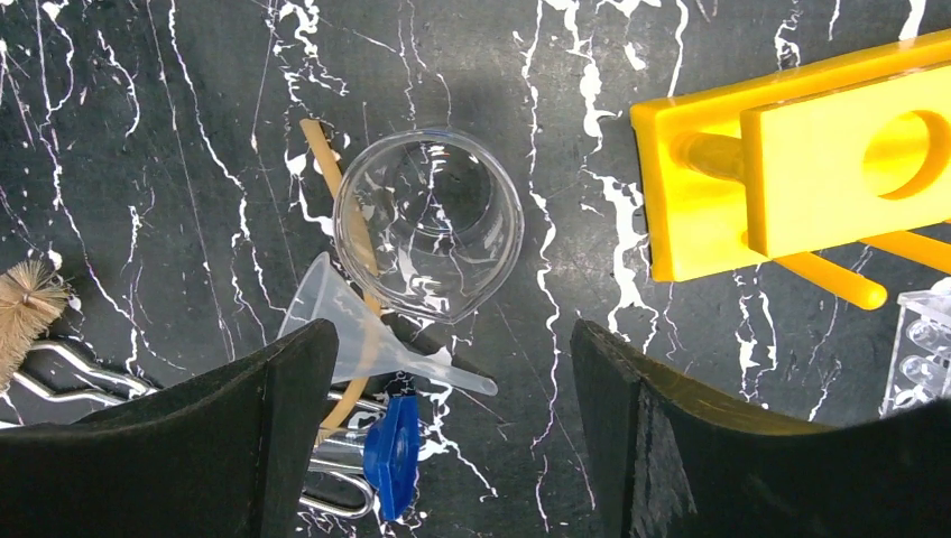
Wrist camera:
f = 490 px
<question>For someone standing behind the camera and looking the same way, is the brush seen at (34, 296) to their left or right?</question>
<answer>left</answer>
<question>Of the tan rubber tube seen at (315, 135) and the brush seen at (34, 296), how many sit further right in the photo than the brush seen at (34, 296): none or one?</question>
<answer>one</answer>
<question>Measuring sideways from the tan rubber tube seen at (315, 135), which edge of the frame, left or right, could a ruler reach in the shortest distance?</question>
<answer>left</answer>
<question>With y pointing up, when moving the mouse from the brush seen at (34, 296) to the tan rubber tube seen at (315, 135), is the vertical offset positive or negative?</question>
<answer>positive</answer>
